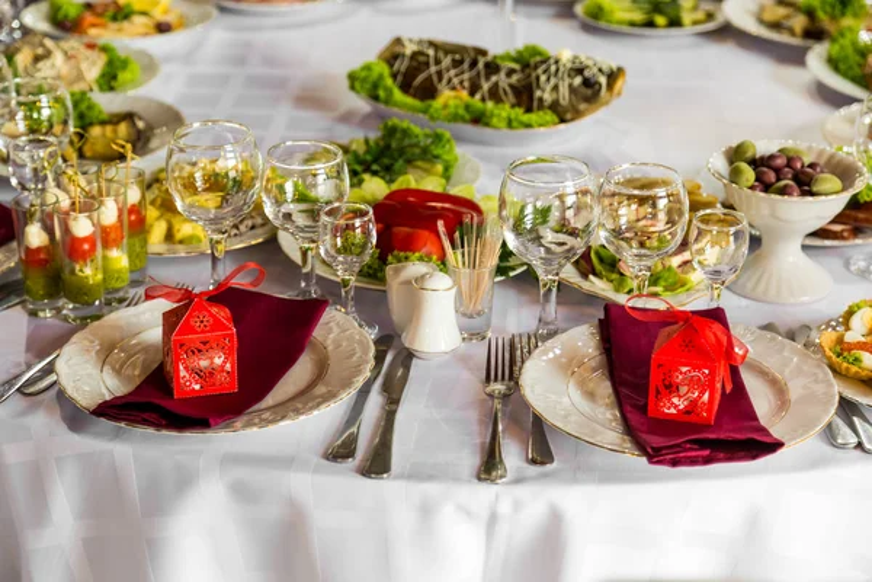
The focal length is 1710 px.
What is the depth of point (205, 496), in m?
1.339
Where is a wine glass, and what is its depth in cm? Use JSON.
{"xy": [548, 220], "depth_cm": 142.6}
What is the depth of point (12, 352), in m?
1.487
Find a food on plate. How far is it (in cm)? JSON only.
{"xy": [489, 88], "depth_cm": 208.4}
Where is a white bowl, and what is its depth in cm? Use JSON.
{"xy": [786, 226], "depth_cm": 158.5}
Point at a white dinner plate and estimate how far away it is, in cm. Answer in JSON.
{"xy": [599, 418], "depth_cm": 135.9}
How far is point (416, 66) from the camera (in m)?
2.136
